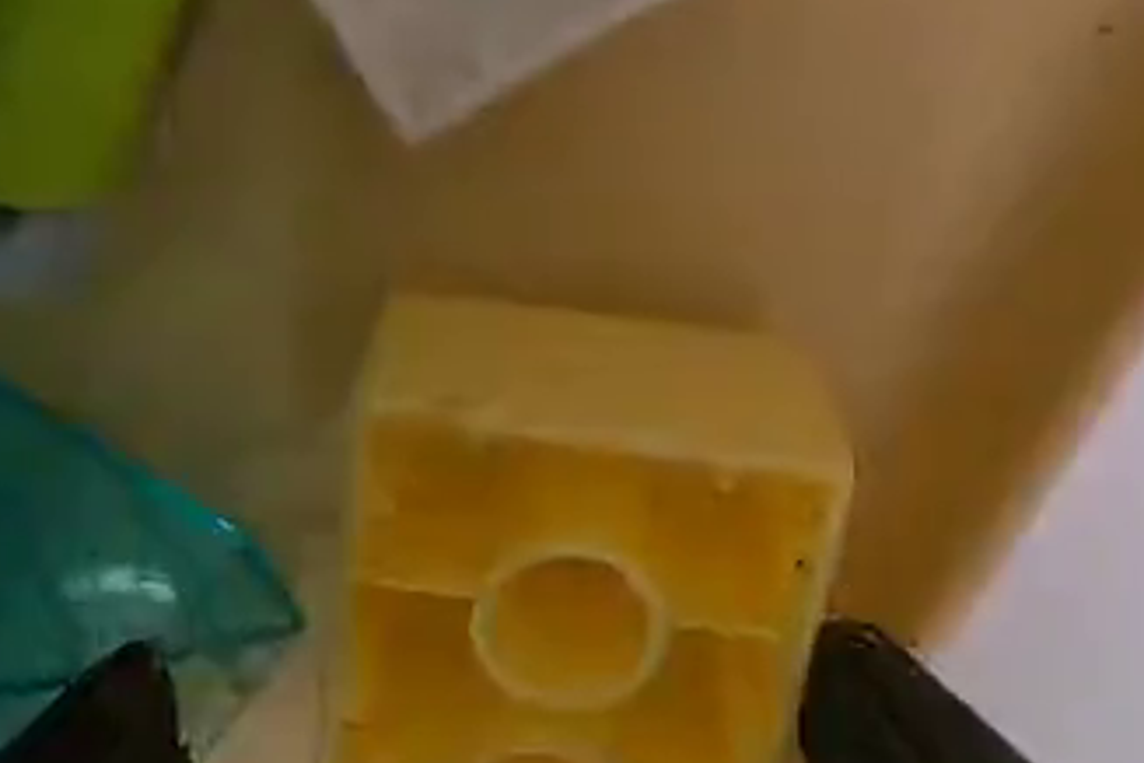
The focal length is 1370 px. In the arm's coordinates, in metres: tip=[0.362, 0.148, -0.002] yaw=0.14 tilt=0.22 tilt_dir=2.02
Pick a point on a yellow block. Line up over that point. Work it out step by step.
Yellow block: pixel (572, 729)
Spot straight below the gripper: (498, 708)
Gap right in the picture ≈ 0.005 m
Gap up in the picture ≈ -0.001 m
Picture right, in the arm's axes = (cos(yaw), sin(yaw)) = (cos(0.14), sin(0.14)) = (0.990, 0.140)
Picture up, in the arm's axes = (-sin(yaw), cos(yaw)) = (-0.140, 0.990)
Move = gap right * picture right + gap up * picture up = 0.005 * (0.990, 0.140) + (-0.001) * (-0.140, 0.990) = (0.005, 0.000) m
New position = tip + move = (0.362, 0.148) + (0.005, 0.000) = (0.367, 0.148) m
Distance to move = sqrt(0.005^2 + 0.000^2) = 0.005 m
Lined up before moving (within 0.02 m)? 0.005 < 0.02, so yes
